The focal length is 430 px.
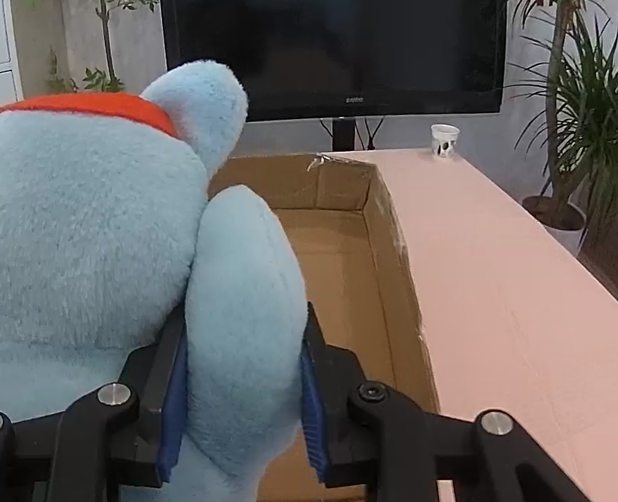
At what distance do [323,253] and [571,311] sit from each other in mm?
347

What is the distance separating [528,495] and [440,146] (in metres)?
0.900

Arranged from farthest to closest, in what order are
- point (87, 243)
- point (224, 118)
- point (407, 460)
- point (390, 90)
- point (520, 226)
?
point (390, 90) → point (520, 226) → point (224, 118) → point (87, 243) → point (407, 460)

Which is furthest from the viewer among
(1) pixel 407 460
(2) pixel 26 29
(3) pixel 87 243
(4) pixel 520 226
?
(2) pixel 26 29

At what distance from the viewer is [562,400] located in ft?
1.218

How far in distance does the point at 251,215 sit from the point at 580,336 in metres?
0.506

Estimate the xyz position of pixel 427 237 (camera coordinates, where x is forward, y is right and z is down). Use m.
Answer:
(0.633, 0.180, -0.017)

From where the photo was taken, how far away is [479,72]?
1.165m

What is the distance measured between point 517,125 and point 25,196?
165.0cm

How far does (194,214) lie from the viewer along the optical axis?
107 mm

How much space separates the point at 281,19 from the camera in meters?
0.994

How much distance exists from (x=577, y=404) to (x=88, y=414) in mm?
461

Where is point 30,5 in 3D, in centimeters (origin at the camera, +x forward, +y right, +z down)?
(82.1, -73.1, -65.0)

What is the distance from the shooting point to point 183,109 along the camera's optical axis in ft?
0.399

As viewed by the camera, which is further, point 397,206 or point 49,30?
point 49,30

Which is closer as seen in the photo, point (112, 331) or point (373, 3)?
point (112, 331)

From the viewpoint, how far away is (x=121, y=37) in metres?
1.093

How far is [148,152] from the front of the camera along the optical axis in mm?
103

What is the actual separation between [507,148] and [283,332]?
5.356 feet

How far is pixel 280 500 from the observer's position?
0.875 feet

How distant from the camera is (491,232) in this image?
2.116 feet

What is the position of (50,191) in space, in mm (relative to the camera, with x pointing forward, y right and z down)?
(88, -61, -13)

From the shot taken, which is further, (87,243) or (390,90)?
(390,90)
